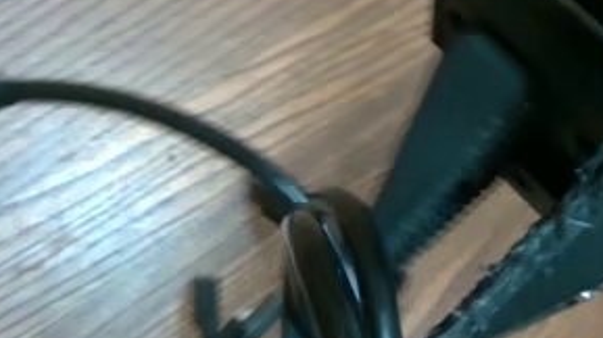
the spot at 501,334 range from camera = 13 cm.
distance the spot at 74,320 to the spot at 493,36 = 26 cm.
the spot at 159,119 distance from lens = 37 cm.
